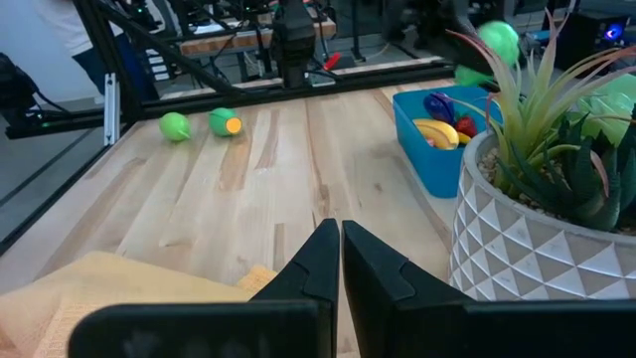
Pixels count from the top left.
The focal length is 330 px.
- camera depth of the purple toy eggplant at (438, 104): 457 mm
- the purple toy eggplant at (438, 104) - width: 38 mm
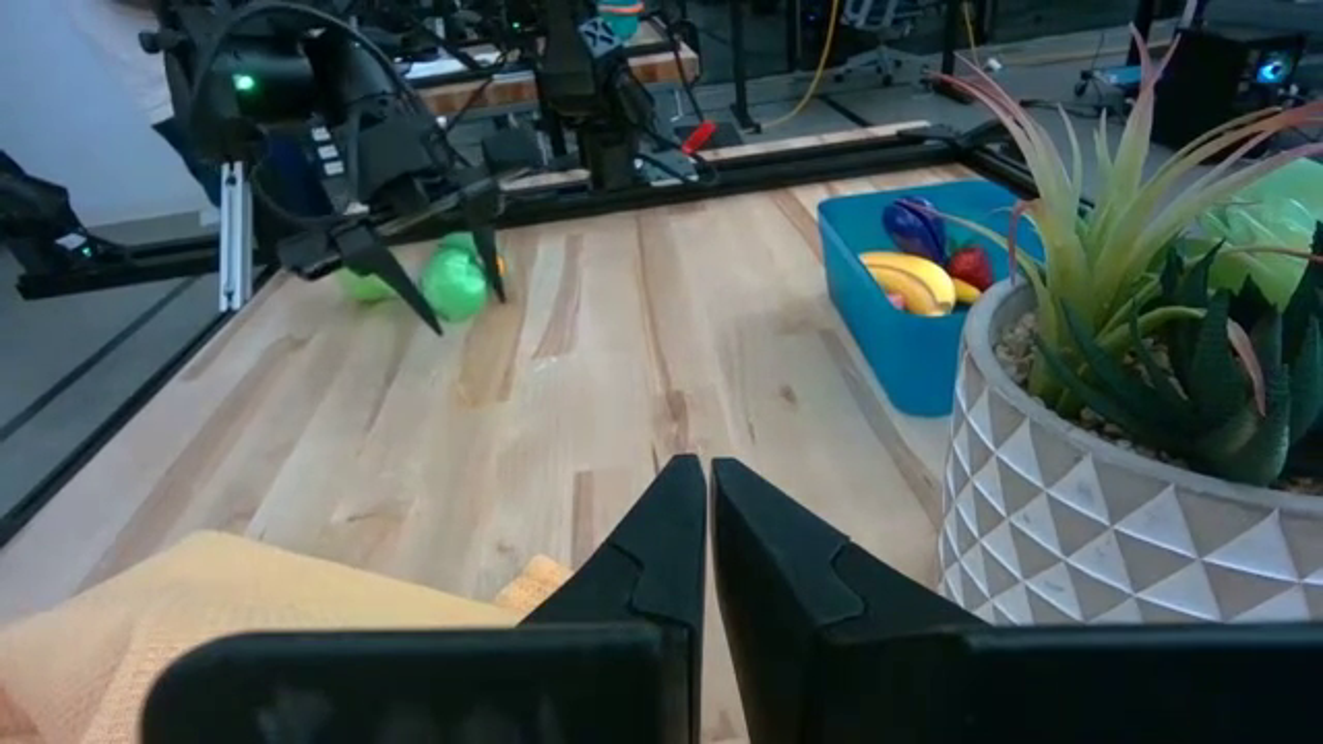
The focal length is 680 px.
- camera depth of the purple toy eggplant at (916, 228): 463 mm
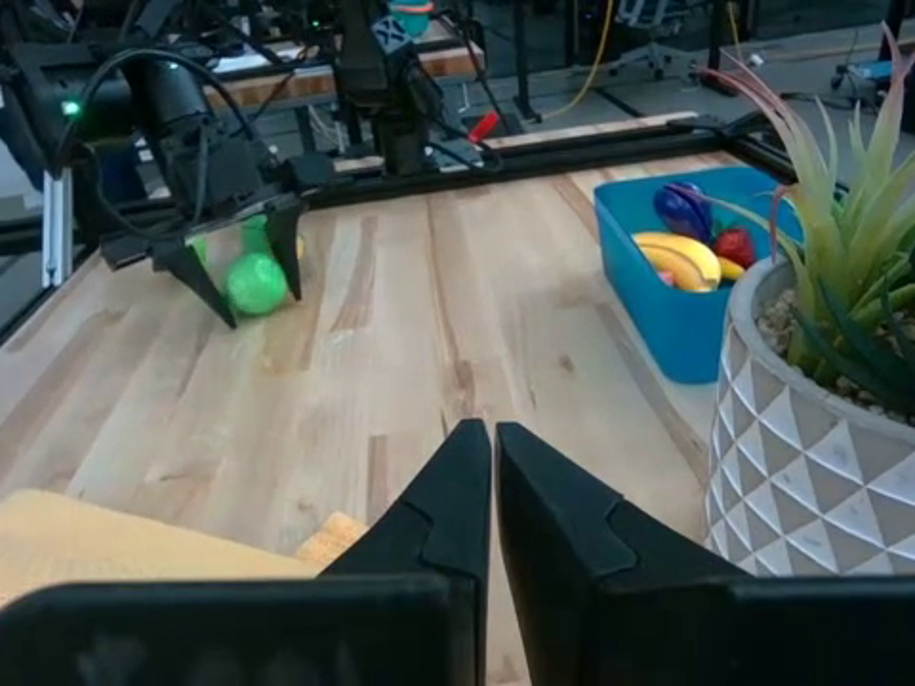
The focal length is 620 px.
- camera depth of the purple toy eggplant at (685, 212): 463 mm
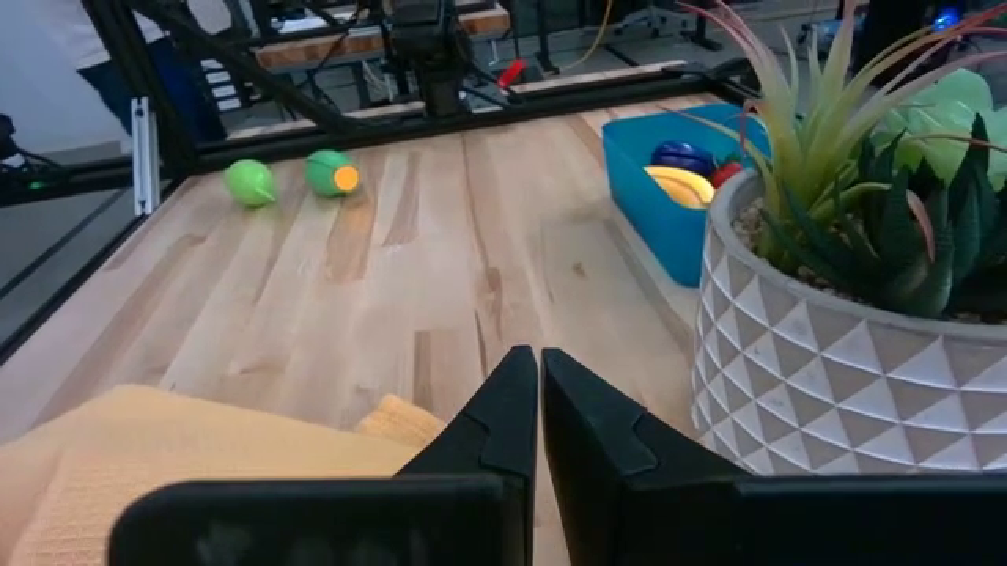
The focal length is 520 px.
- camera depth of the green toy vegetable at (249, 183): 566 mm
